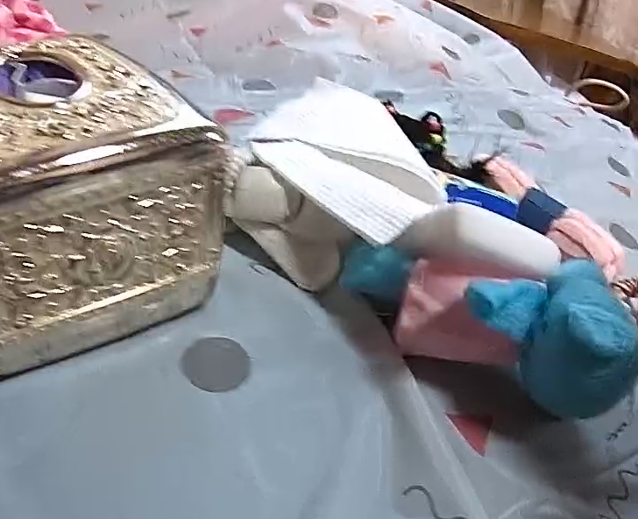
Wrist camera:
For this photo, is the spot at pixel <536, 433> or the spot at pixel <198, 154> closer to the camera?
The spot at pixel <198, 154>.
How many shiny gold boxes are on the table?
One
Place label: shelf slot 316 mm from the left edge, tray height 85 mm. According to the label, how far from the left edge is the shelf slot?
316 mm
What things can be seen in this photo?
A shiny gold box, a folded white cloth or paper, a teal soft object, some pink items and a white rounded object are on a patterned table cover.
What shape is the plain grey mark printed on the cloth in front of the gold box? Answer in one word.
Circle
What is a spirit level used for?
It is used to check whether a surface is perfectly horizontal or vertical.
